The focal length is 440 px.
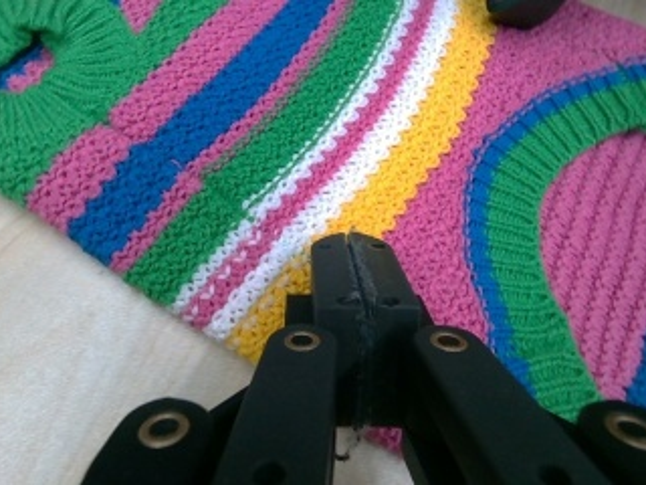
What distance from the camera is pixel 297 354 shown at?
0.215ft

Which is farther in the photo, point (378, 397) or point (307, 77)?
point (307, 77)

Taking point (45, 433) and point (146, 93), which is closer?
point (45, 433)

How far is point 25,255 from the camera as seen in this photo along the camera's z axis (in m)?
0.110

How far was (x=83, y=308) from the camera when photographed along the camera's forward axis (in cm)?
10.8

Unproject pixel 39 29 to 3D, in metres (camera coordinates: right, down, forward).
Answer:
(-0.084, -0.063, 0.126)

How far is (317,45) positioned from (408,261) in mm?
77

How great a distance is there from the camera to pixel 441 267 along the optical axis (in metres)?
0.116

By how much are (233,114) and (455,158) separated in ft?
0.219

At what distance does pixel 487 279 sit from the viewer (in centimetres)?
11.9

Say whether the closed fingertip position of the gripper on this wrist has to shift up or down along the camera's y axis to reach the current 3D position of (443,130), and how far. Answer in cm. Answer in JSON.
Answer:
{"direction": "up", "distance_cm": 4.2}

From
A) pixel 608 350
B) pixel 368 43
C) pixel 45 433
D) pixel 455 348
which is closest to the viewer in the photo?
pixel 455 348

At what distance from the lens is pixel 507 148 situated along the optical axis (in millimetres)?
134

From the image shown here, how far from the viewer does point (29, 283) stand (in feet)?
0.354

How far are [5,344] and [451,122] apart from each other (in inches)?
5.32

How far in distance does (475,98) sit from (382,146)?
0.037m

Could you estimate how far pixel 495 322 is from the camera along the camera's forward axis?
0.369 feet

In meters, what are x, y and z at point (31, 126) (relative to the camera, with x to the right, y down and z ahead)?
(-0.080, -0.032, 0.117)

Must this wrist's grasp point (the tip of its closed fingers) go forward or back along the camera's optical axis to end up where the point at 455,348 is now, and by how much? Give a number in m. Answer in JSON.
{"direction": "back", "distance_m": 0.044}

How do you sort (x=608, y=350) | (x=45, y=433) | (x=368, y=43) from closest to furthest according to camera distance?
(x=45, y=433) < (x=608, y=350) < (x=368, y=43)

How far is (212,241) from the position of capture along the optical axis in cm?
11.2

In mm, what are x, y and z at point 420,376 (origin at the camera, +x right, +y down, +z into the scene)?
(15, 21, 68)

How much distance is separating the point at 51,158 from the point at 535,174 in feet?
0.452

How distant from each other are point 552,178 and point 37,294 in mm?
148

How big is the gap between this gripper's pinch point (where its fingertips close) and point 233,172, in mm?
41

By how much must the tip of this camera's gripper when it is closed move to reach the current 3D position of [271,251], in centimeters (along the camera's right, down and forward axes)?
(-1.9, -0.5, 0.0)
